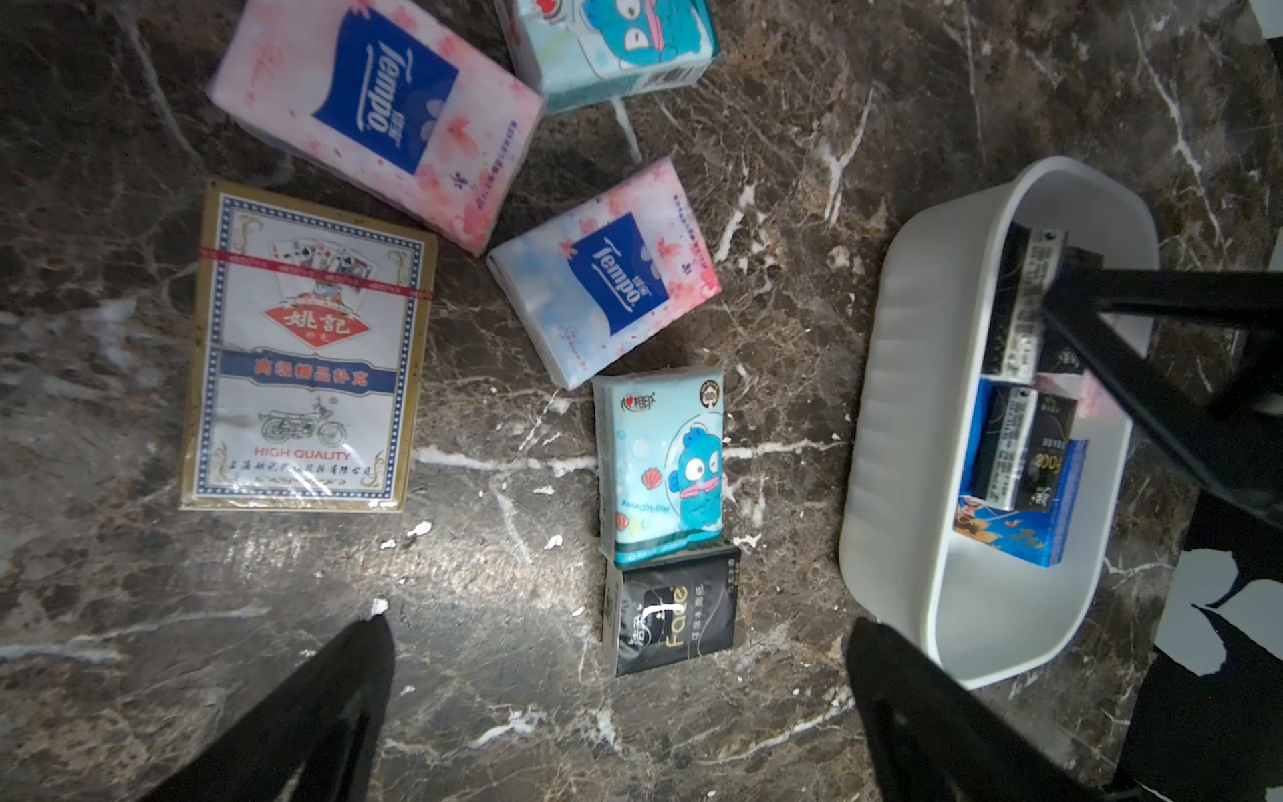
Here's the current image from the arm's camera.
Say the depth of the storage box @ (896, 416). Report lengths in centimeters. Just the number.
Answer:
23.0
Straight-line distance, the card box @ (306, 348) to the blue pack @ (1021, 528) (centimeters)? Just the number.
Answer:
37.5
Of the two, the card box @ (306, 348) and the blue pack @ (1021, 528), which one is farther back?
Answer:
blue pack
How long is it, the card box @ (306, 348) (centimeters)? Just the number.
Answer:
8.7
